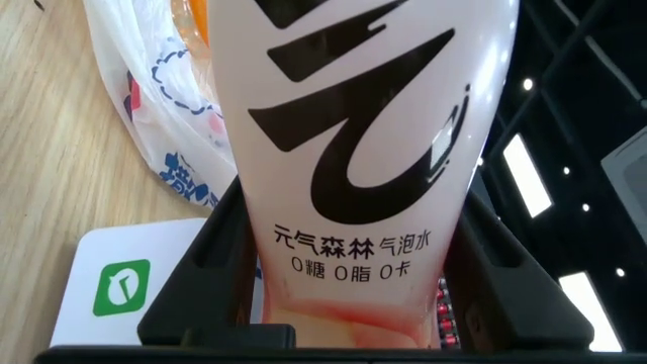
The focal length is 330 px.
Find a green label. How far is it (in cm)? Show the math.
Location: (122, 288)
Opposite edges: (118, 313), (125, 261)
Apparent size = √((125 - 118)² + (313 - 261)²) = 52 px
Real size ≈ 1.8 cm
Depth = focal length × real size / apparent size = 330 × 1.8 / 52 = 11.4 cm
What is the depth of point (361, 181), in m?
0.069
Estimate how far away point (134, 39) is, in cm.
15.5
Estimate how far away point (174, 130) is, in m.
0.179
